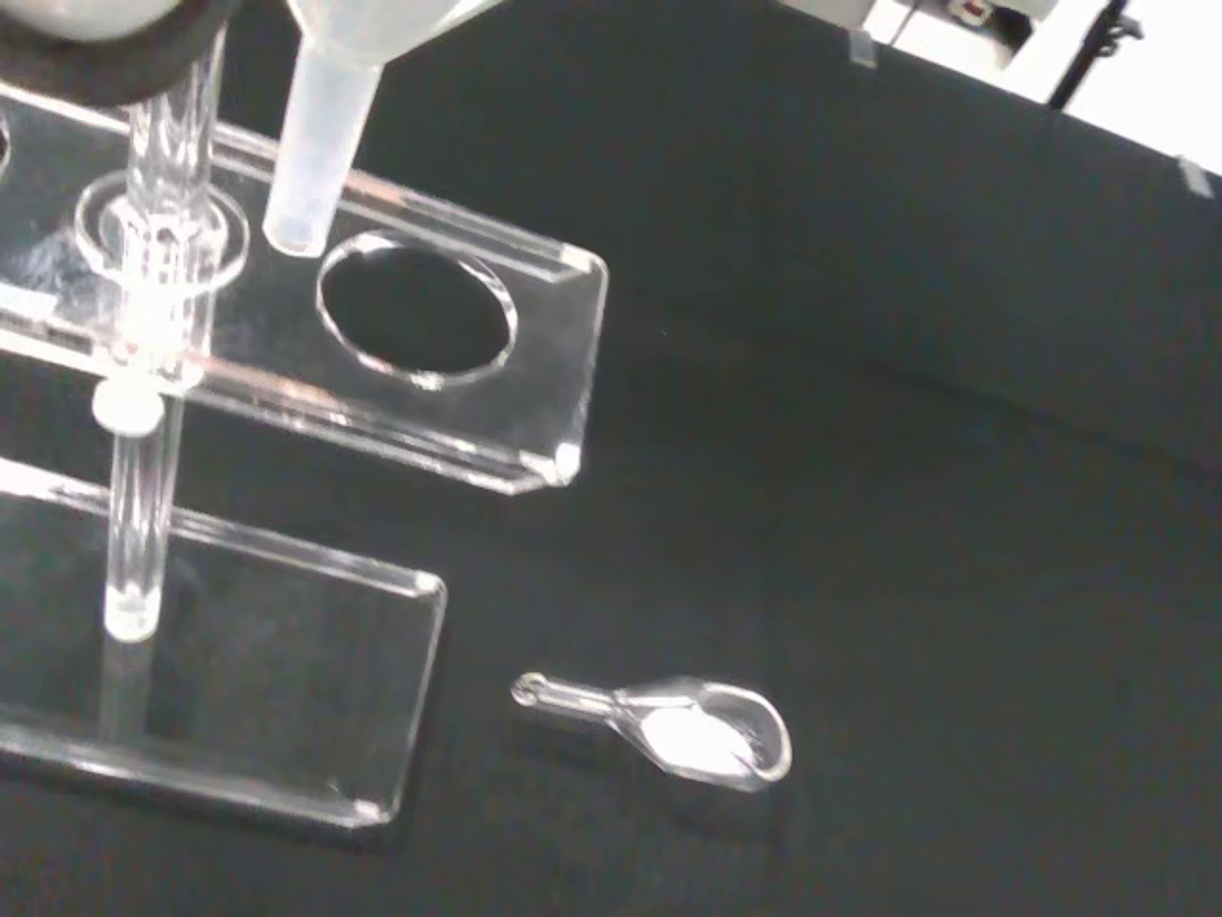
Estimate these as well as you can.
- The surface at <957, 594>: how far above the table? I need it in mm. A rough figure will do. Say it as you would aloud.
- zero millimetres
